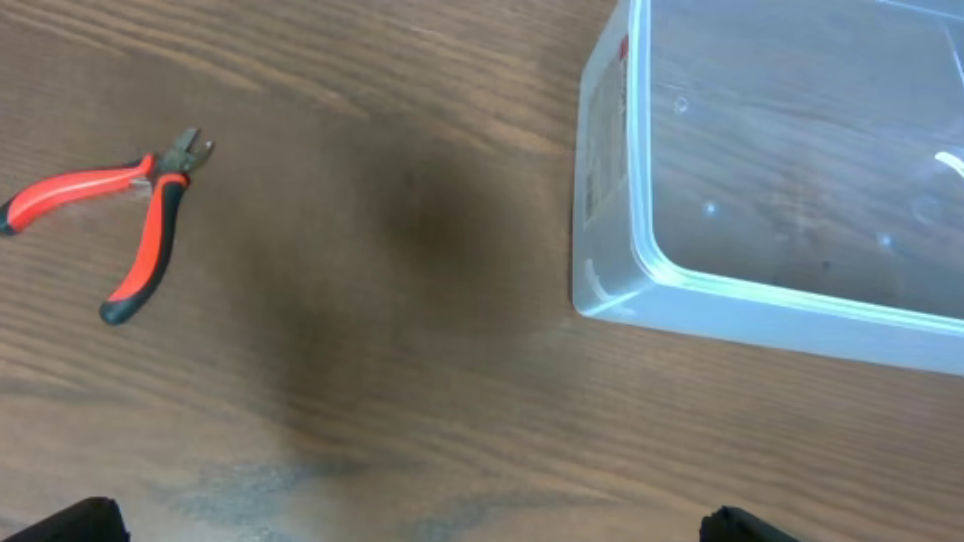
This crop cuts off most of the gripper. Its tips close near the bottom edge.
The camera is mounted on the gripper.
| Camera frame vertical offset sign from the tool axis for the red pliers located at (163, 171) | up |
| the container located at (783, 207) from gripper fingertips | 36.5 centimeters |
| the red pliers located at (163, 171) along-axis distance ahead of gripper | 23.8 centimeters |
